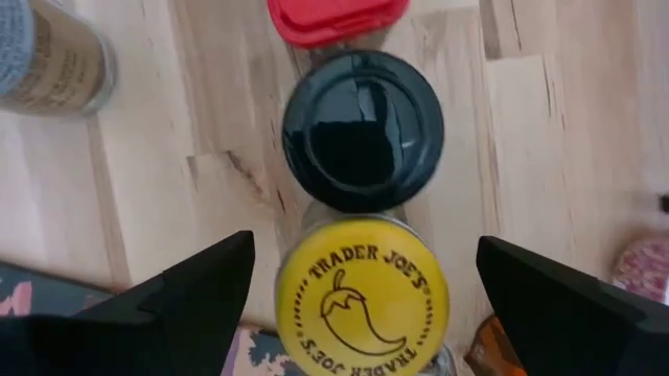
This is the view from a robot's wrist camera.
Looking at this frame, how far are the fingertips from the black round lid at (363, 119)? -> about 4.2 cm
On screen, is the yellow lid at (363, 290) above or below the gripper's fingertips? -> below
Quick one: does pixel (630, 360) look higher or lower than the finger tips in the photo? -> lower
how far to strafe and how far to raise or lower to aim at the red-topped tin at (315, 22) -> left 1.8 cm and up 6.8 cm
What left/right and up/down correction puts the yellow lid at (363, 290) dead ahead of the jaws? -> left 0.3 cm and down 0.1 cm
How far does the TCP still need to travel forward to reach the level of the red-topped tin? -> about 2.7 cm
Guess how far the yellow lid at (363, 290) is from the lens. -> about 8.9 cm
